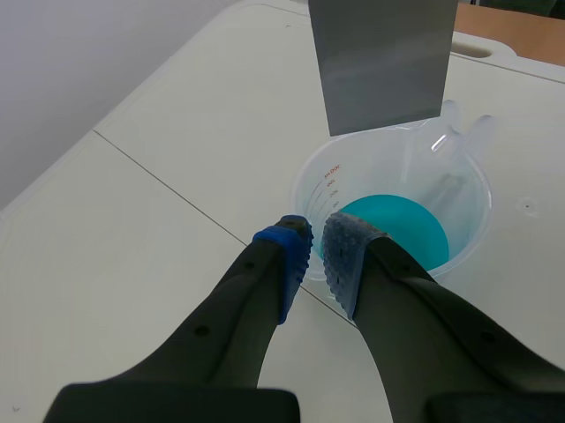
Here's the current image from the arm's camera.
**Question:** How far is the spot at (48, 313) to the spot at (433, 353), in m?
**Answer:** ~0.318 m

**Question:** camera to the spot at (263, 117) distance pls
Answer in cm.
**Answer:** It's 33.8 cm away.

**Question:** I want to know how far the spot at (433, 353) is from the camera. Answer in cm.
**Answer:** It's about 8.8 cm away.

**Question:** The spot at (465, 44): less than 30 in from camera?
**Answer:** Yes.

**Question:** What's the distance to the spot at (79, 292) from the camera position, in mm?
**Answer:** 294 mm from the camera.

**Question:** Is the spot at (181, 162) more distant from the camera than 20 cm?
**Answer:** Yes.

